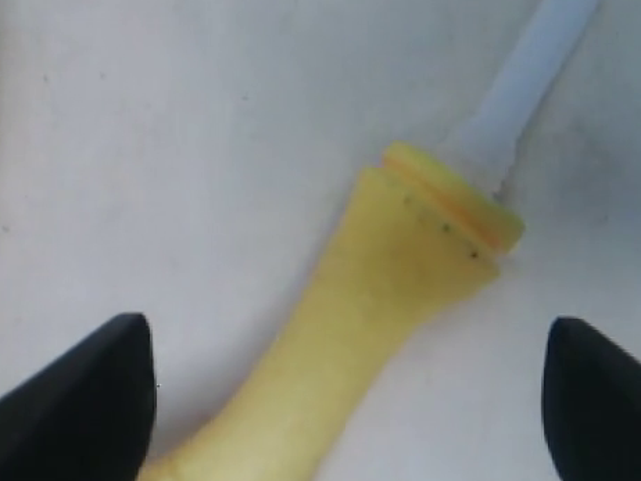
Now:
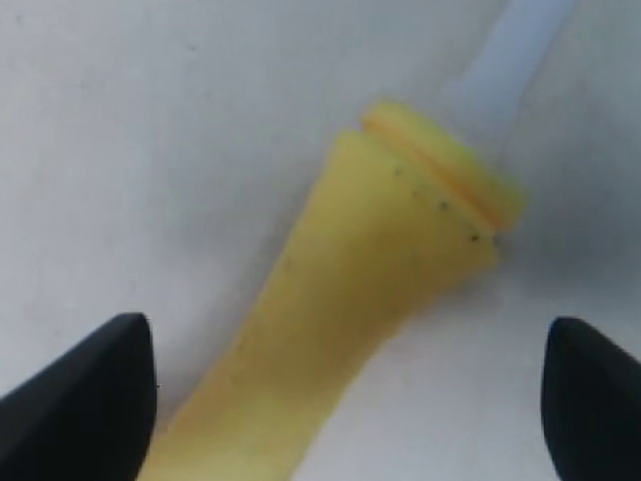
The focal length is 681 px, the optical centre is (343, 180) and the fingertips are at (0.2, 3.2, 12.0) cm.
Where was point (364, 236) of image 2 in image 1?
[381, 251]
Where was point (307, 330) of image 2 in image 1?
[333, 333]
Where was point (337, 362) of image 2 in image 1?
[360, 365]
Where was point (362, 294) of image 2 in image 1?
[379, 301]
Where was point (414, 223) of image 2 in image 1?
[420, 243]
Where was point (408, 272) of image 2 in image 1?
[418, 281]
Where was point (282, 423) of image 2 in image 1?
[312, 413]
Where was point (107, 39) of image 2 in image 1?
[170, 91]
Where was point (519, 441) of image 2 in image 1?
[526, 436]
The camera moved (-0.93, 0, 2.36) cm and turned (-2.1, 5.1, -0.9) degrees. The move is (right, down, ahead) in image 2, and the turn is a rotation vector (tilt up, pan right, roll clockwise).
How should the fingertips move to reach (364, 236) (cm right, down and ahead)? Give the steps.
Match in image 1: (381, 251)
Lens distortion: small
Without the rotation = (381, 251) rotated by (2.1, -5.1, 0.9) degrees = (319, 226)
Parallax in x = 319 - 364 = -45 px
Pixels from centre = 319 - 343 = -24 px
Depth = (focal length · move right - pixels from centre · move ahead) / parallax = (681 · (-0.93) - (-24) · 2.36) / (-45) = (-633.33 - (-56.64)) / (-45) = -576.69 / (-45) = 12.8 cm
Right of the camera = (x - centre x) · depth / focal length = (364 - 343) · 12.8 / 681 = 0.4 cm
Down from the camera = (y - centre y) · depth / focal length = (236 - 180) · 12.8 / 681 = 1.1 cm
Offset = (right, down, depth) - fingertips = (0.4, 1.1, 12.8) - (0.2, 3.2, 12.0) = (0.2, -2.1, 0.8) cm
Is that point where the fingertips would close? no
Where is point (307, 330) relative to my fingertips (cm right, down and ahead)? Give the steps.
Match in image 1: (333, 333)
Lens distortion: small
Without the rotation = (333, 333) rotated by (2.1, -5.1, 0.9) degrees = (270, 307)
Parallax in x = 270 - 307 = -37 px
Pixels from centre = 270 - 343 = -73 px
Depth = (focal length · move right - pixels from centre · move ahead) / parallax = (681 · (-0.93) - (-73) · 2.36) / (-37) = (-633.33 - (-172.28)) / (-37) = -461.05 / (-37) = 12.5 cm
Right of the camera = (x - centre x) · depth / focal length = (307 - 343) · 12.5 / 681 = -0.7 cm
Down from the camera = (y - centre y) · depth / focal length = (330 - 180) · 12.5 / 681 = 2.8 cm
Offset = (right, down, depth) - fingertips = (-0.7, 2.8, 12.5) - (0.2, 3.2, 12.0) = (-0.9, -0.4, 0.5) cm
Is that point where the fingertips would close? maybe
